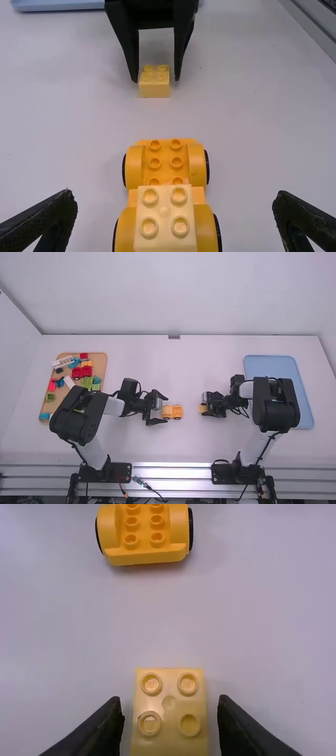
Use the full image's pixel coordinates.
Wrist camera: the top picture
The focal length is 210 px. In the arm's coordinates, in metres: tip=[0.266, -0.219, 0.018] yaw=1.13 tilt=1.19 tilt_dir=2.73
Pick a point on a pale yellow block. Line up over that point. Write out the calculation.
Pale yellow block: at (164, 220)
Spot straight below the gripper: (176, 217)
Gap right in the picture ≈ -0.007 m
Gap up in the picture ≈ -0.002 m
Picture right, in the arm's axes = (cos(yaw), sin(yaw)) = (cos(1.13), sin(1.13)) = (0.427, 0.904)
Picture up, in the arm's axes = (-sin(yaw), cos(yaw)) = (-0.904, 0.427)
Move = gap right × picture right + gap up × picture up = -0.007 × (0.427, 0.904) + (-0.002) × (-0.904, 0.427) = (-0.001, -0.007) m
Target = tip + move = (0.266, -0.219) + (-0.001, -0.007) = (0.265, -0.226) m
Length of the move = √((-0.001)² + (-0.007)²) = 0.007 m
Lined up before moving (within 0.02 m)? 0.007 < 0.02, so yes
